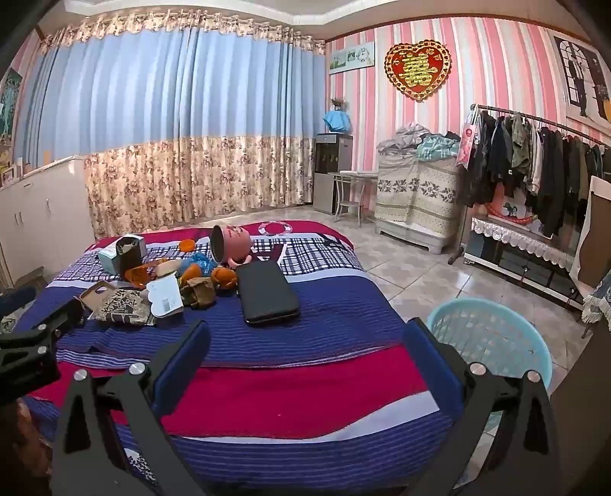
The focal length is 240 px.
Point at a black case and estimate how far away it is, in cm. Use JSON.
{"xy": [268, 298], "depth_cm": 33.0}
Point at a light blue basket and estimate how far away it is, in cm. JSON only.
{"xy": [484, 331], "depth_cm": 34.2}
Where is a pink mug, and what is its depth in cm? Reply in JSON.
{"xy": [230, 242], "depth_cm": 42.5}
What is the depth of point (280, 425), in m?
0.169
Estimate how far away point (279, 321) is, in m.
0.307
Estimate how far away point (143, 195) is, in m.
1.904
